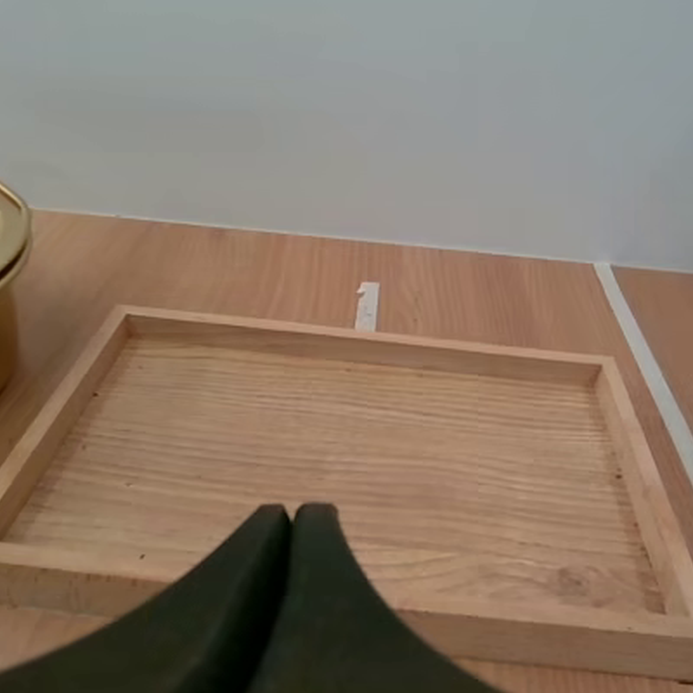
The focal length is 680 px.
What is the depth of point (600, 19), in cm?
39.4
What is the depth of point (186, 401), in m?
0.318
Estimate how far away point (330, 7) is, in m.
0.398
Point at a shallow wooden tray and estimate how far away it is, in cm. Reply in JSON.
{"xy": [385, 440], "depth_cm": 30.7}
